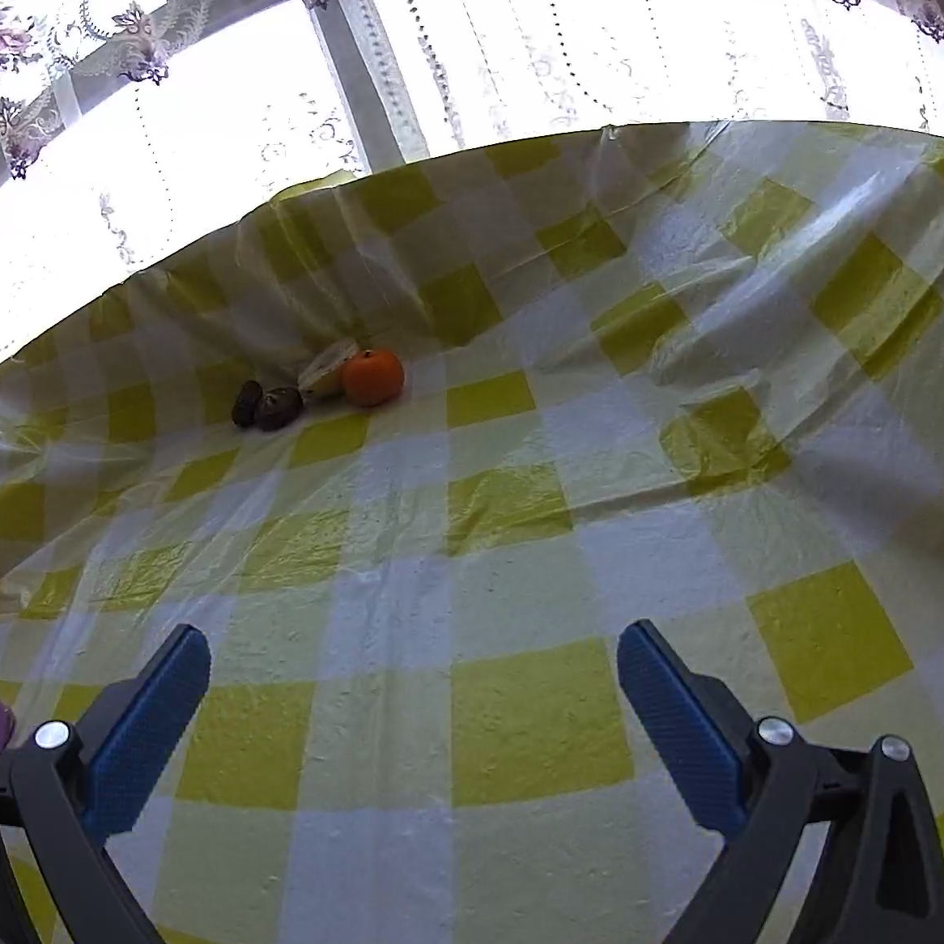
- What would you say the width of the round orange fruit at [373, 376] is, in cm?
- About 4.6 centimetres.
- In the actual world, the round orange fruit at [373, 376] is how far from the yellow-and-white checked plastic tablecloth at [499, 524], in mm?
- About 172 millimetres.
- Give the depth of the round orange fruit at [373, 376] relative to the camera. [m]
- About 0.351 metres.
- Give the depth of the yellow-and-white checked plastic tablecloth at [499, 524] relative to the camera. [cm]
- About 22.8 centimetres.
